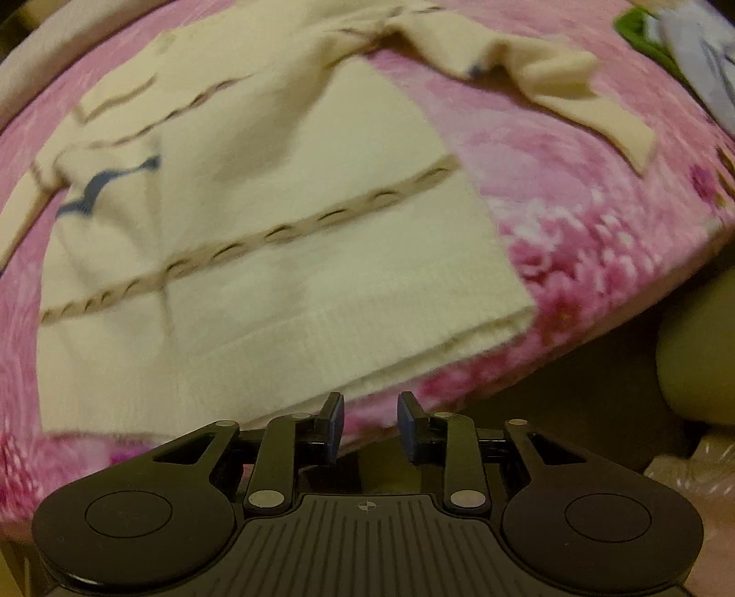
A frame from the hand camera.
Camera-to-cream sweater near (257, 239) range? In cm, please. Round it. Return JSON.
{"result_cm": 20}
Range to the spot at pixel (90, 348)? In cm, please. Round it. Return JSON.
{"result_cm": 20}
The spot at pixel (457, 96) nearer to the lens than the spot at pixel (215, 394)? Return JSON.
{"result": false}
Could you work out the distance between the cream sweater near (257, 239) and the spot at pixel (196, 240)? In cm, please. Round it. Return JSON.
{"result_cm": 4}
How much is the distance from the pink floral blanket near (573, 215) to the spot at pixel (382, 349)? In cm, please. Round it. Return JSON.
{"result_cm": 18}
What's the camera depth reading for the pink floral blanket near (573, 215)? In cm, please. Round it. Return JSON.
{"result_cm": 21}
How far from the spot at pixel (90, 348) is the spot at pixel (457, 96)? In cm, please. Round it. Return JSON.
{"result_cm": 37}
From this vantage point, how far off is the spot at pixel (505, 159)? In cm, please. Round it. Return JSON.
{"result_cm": 23}
